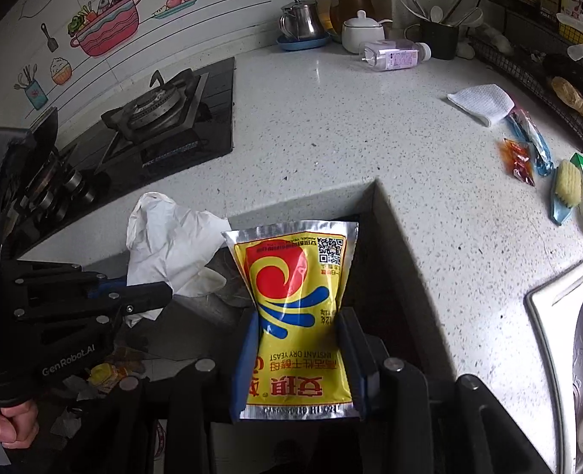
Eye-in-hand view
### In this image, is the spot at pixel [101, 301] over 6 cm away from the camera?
yep

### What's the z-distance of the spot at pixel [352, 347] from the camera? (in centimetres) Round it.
9

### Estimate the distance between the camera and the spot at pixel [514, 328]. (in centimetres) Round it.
14

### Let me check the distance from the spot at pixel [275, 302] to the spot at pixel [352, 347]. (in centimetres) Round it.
4

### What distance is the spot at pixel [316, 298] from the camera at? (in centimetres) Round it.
12

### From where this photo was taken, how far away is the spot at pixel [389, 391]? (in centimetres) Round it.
7

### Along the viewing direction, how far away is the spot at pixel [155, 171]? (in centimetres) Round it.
31

